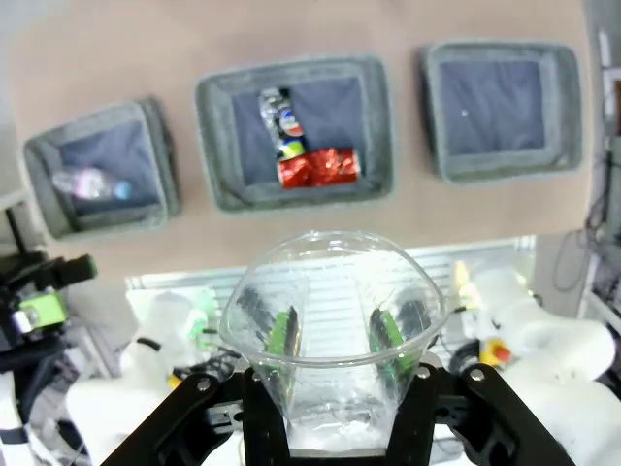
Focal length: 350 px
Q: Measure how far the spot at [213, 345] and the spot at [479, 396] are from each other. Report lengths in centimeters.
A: Around 84.7 cm, point to point.
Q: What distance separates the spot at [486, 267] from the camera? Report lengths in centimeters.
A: 78.5 cm from the camera.
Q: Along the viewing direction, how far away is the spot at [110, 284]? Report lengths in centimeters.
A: The spot at [110, 284] sits about 172.0 cm away.
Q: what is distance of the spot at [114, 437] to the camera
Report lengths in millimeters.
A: The camera is 518 mm from the spot at [114, 437].
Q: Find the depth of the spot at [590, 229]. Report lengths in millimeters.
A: The spot at [590, 229] sits about 1485 mm away.
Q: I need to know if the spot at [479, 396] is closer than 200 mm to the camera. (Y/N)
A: Y.
